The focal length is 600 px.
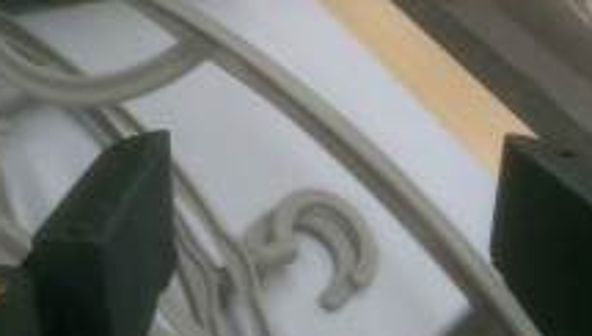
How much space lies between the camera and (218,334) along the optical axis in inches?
11.36

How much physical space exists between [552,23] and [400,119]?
1.79 meters

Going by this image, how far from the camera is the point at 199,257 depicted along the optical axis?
0.31m

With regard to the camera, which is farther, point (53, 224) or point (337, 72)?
point (337, 72)

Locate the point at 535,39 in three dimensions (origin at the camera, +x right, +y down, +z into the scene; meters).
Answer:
(0.757, -0.406, 1.889)

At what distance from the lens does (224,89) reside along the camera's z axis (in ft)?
1.32

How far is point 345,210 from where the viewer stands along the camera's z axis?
35.2 centimetres

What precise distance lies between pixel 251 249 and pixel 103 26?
20.3 centimetres

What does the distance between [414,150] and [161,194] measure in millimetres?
338

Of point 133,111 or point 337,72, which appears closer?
point 133,111

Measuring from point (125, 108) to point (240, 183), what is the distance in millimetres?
84

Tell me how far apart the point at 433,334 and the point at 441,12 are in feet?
5.49

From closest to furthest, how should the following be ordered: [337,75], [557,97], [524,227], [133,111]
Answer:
1. [524,227]
2. [133,111]
3. [337,75]
4. [557,97]

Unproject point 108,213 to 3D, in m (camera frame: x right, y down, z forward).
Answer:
(-0.023, 0.005, 0.073)

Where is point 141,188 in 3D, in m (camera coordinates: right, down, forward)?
(-0.021, 0.003, 0.082)

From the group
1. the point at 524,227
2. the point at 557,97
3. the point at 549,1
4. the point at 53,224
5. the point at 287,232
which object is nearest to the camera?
the point at 53,224

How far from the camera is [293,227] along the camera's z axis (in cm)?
34.1

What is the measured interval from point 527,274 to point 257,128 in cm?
30.4

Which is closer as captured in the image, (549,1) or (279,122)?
(279,122)

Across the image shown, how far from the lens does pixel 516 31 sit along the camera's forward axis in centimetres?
189.2

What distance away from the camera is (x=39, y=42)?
37.2cm

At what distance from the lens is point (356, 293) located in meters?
0.33

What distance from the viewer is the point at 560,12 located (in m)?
2.04
